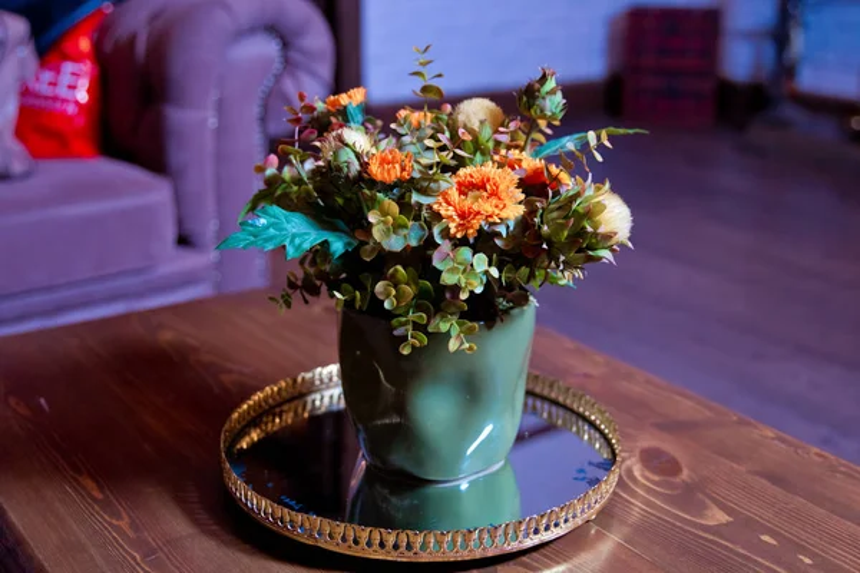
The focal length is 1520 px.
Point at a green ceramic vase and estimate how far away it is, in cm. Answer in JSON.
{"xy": [435, 396], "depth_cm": 113.5}
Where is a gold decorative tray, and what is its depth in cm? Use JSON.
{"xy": [338, 496], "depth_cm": 117.6}
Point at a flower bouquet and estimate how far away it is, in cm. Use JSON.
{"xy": [435, 254], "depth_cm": 105.9}
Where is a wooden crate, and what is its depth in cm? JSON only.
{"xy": [671, 65], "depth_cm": 479.4}
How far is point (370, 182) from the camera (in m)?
1.096
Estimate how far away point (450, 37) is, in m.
4.418
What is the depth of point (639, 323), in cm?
255.7
